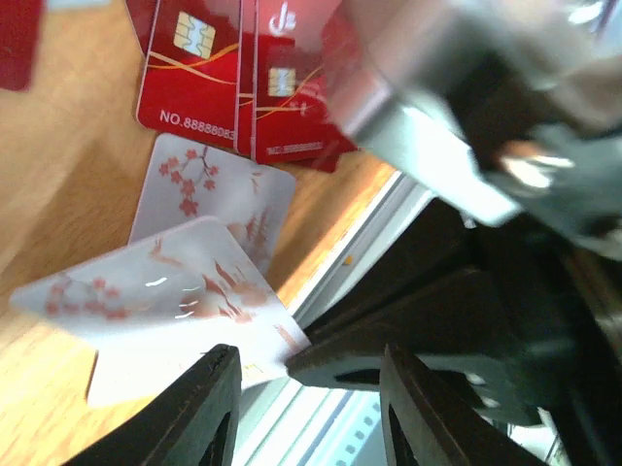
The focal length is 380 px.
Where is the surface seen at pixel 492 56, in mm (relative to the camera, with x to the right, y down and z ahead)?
(20, -19, 41)

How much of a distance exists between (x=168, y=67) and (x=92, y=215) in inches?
1.70

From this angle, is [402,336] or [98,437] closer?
[402,336]

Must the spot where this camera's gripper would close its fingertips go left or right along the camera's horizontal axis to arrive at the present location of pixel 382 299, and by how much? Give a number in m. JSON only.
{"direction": "right", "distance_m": 0.021}

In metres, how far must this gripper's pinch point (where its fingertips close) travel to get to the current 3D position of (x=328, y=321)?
0.032

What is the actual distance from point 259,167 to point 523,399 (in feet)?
0.335

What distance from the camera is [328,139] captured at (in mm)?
150

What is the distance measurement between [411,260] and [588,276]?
4.3cm

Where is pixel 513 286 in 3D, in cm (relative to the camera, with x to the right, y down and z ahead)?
(4.4, 1.2, 8.1)

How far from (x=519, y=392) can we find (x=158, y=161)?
110 millimetres

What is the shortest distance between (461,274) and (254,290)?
56 mm

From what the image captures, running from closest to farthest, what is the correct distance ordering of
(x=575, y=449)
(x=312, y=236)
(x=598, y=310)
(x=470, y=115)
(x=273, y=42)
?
(x=470, y=115) → (x=598, y=310) → (x=575, y=449) → (x=273, y=42) → (x=312, y=236)

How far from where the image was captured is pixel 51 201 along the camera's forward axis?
0.090 metres

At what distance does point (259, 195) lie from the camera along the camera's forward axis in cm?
13.5

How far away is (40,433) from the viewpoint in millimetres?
107

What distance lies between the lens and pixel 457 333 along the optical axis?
85 mm

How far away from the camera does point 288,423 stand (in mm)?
200

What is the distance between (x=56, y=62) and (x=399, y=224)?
0.593 ft

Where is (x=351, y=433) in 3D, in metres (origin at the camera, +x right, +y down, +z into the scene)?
(0.030, 0.139, 0.258)

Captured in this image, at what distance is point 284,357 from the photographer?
5.09 inches

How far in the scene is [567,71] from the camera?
0.039 m

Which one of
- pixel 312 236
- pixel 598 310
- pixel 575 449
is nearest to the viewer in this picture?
pixel 598 310

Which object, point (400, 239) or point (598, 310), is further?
point (400, 239)

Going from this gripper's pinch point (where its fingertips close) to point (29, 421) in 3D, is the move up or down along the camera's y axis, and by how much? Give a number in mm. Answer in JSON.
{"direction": "down", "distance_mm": 19}

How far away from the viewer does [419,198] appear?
229 millimetres

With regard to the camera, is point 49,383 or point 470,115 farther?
point 49,383

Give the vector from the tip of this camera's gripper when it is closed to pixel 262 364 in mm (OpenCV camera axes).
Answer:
(-16, 11, 31)
